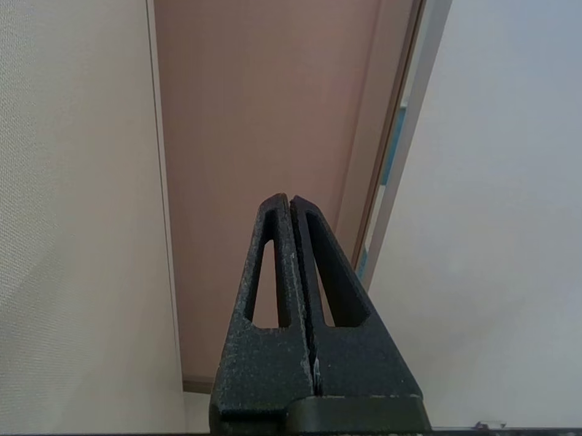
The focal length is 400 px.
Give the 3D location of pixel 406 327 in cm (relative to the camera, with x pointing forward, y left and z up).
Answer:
(64.8, -18.3, -17.4)

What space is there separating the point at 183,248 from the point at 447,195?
1.260ft

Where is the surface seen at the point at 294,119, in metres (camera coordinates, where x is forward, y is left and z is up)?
(0.512, -0.004, 0.125)

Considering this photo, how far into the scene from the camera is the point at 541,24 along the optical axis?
1.338 feet

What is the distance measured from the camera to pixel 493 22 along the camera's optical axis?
0.403 m

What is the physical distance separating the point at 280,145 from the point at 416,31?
20.3 centimetres

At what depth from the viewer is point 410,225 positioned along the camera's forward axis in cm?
54.2

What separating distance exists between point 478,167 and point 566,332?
36.7cm

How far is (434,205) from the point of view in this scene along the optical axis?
52.5cm

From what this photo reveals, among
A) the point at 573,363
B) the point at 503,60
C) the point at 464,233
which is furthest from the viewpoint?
the point at 573,363

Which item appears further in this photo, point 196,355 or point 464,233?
point 196,355

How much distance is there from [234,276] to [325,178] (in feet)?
0.761

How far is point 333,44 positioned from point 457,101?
0.497 feet

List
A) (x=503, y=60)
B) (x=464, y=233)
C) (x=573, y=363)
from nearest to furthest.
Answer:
1. (x=503, y=60)
2. (x=464, y=233)
3. (x=573, y=363)

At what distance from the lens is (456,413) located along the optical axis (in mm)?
796

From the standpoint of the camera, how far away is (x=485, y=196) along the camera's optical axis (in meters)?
0.520

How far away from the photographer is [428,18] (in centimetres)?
41.7

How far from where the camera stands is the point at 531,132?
474 mm

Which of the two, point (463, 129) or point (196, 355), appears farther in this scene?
point (196, 355)

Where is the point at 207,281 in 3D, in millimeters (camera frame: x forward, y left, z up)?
(658, 141, -107)

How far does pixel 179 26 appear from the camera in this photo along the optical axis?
1.448 feet

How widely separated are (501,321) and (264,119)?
48.4 centimetres

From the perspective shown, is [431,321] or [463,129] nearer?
[463,129]
